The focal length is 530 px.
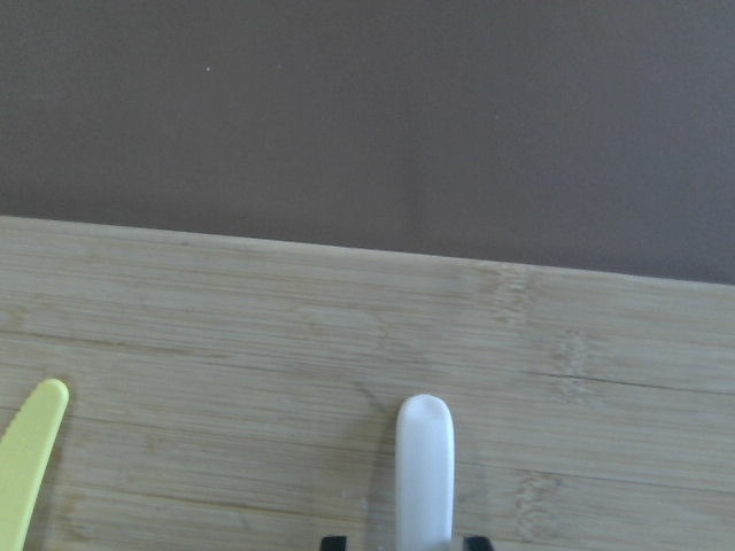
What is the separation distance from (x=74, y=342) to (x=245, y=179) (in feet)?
0.26

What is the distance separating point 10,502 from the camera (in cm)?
16.8

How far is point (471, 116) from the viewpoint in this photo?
7.30 inches

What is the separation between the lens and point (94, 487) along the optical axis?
172 mm

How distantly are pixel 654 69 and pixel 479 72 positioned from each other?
0.06 m

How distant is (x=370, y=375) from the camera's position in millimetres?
170

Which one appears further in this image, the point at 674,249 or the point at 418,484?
the point at 674,249

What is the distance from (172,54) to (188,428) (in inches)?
5.14

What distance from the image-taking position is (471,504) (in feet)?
0.55

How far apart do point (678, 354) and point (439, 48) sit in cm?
12.8

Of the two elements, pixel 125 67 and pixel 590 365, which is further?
pixel 125 67

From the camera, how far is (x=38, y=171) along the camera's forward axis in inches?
7.55

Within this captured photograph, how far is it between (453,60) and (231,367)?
0.13 m

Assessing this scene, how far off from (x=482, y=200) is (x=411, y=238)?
0.03 metres

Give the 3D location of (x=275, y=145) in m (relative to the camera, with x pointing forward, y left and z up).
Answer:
(0.188, 0.033, 0.047)

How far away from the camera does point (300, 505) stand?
170 mm

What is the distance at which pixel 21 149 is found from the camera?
192 millimetres

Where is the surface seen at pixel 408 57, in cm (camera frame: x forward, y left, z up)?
(18.7, -1.4, 7.7)

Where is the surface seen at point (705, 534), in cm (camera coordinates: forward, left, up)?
(16.5, -10.5, -8.0)

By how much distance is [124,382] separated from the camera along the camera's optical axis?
172mm
